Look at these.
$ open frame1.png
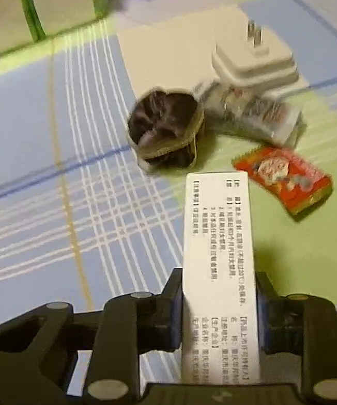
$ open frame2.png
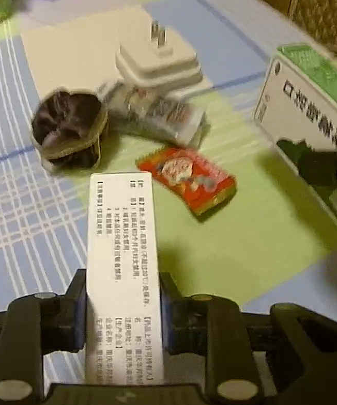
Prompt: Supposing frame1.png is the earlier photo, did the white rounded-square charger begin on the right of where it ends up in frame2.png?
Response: yes

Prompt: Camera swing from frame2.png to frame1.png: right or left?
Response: left

